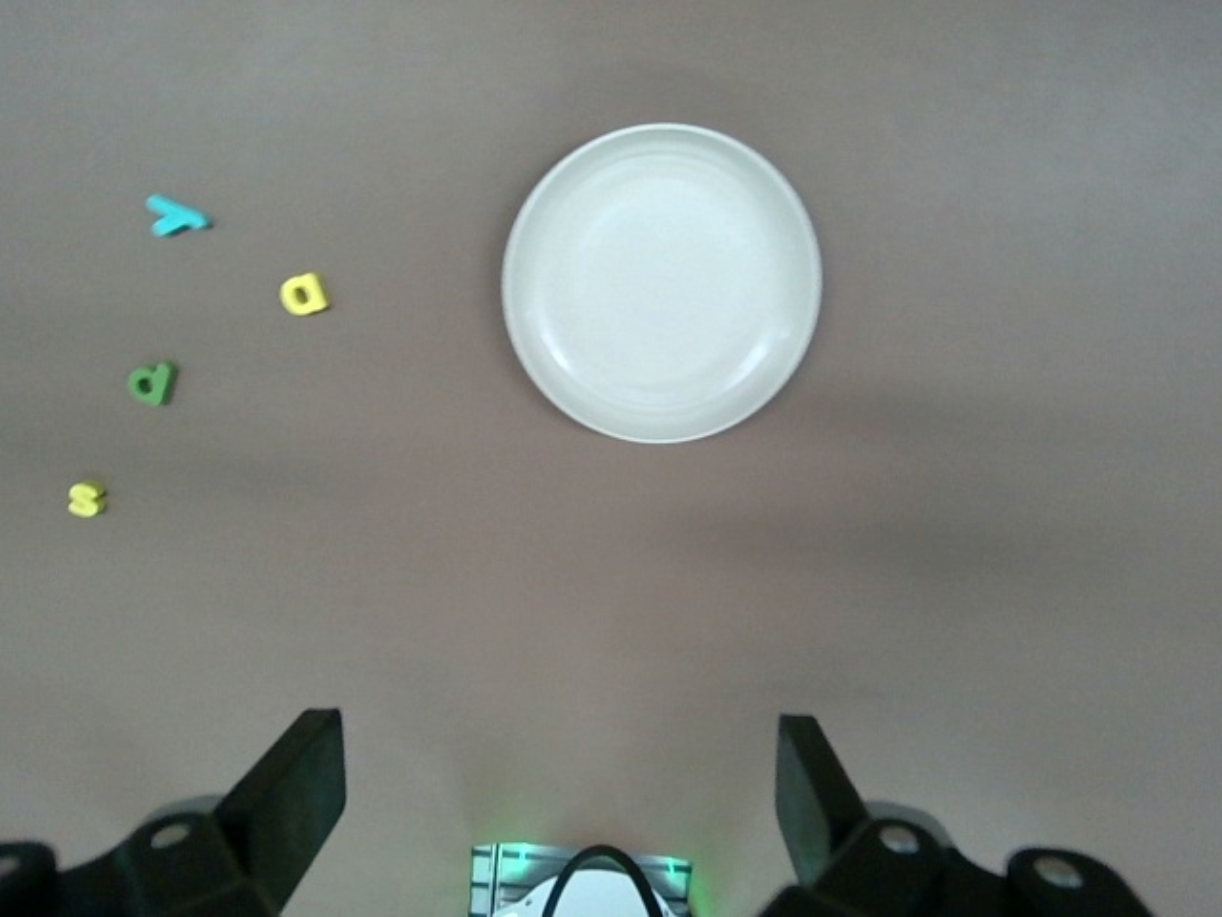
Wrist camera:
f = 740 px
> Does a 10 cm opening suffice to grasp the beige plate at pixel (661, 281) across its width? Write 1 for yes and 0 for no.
0
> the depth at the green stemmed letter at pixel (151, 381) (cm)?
50.6 cm
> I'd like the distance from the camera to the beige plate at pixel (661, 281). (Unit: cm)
48.1 cm
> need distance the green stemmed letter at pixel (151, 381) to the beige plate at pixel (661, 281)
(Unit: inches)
14.0 in
